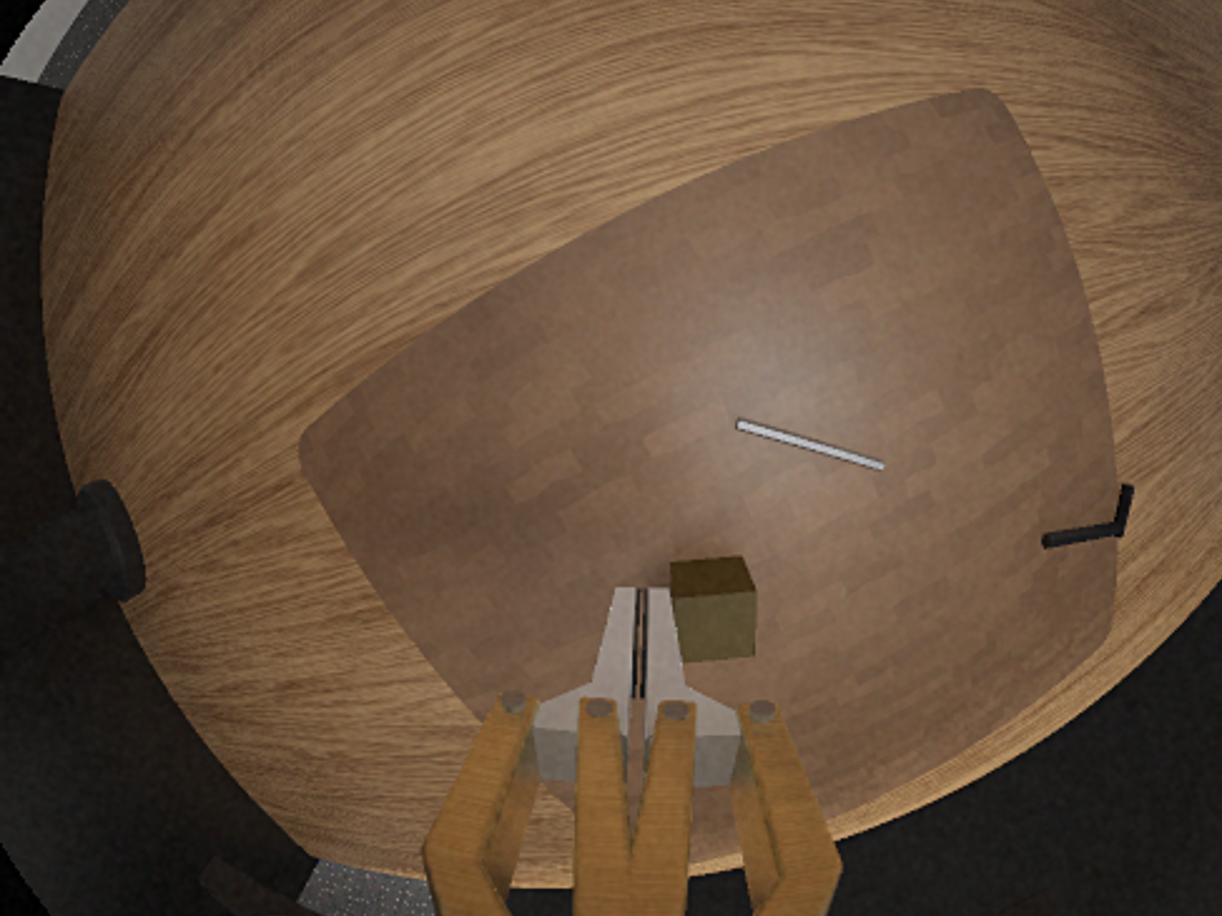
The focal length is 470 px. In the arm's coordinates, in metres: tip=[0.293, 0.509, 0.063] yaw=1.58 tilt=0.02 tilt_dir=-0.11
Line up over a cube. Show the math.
Cube: pixel (713, 608)
Spot straight below the gripper: (644, 545)
Gap right in the picture ≈ 0.023 m
Gap up in the picture ≈ -0.009 m
Picture right, in the arm's axes = (cos(yaw), sin(yaw)) = (cos(1.58), sin(1.58)) = (-0.009, 1.000)
Picture up, in the arm's axes = (-sin(yaw), cos(yaw)) = (-1.000, -0.009)
Move = gap right × picture right + gap up × picture up = 0.023 × (-0.009, 1.000) + (-0.009) × (-1.000, -0.009) = (0.009, 0.023) m
Target = tip + move = (0.293, 0.509) + (0.009, 0.023) = (0.302, 0.532) m
Distance to move = √(0.009² + 0.023²) = 0.025 m
Lined up before the move (within 0.02 m)? 0.025 ≥ 0.02, so no
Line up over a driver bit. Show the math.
Driver bit: pixel (809, 442)
Spot straight below the gripper: (644, 545)
Gap right in the picture ≈ 0.054 m
Gap up in the picture ≈ 0.041 m
Picture right, in the arm's axes = (cos(yaw), sin(yaw)) = (cos(1.58), sin(1.58)) = (-0.009, 1.000)
Picture up, in the arm's axes = (-sin(yaw), cos(yaw)) = (-1.000, -0.009)
Move = gap right × picture right + gap up × picture up = 0.054 × (-0.009, 1.000) + 0.041 × (-1.000, -0.009) = (-0.041, 0.054) m
Target = tip + move = (0.293, 0.509) + (-0.041, 0.054) = (0.252, 0.563) m
Distance to move = √((-0.041)² + 0.054²) = 0.068 m
Lined up before the move (within 0.02 m)? 0.068 ≥ 0.02, so no
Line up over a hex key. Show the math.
Hex key: pixel (1095, 528)
Spot straight below the gripper: (644, 545)
Gap right in the picture ≈ 0.229 m
Gap up in the picture ≈ 0.005 m
Picture right, in the arm's axes = (cos(yaw), sin(yaw)) = (cos(1.58), sin(1.58)) = (-0.009, 1.000)
Picture up, in the arm's axes = (-sin(yaw), cos(yaw)) = (-1.000, -0.009)
Move = gap right × picture right + gap up × picture up = 0.229 × (-0.009, 1.000) + 0.005 × (-1.000, -0.009) = (-0.007, 0.229) m
Target = tip + move = (0.293, 0.509) + (-0.007, 0.229) = (0.286, 0.738) m
Distance to move = √((-0.007)² + 0.229²) = 0.229 m
Lined up before the move (within 0.02 m)? 0.229 ≥ 0.02, so no
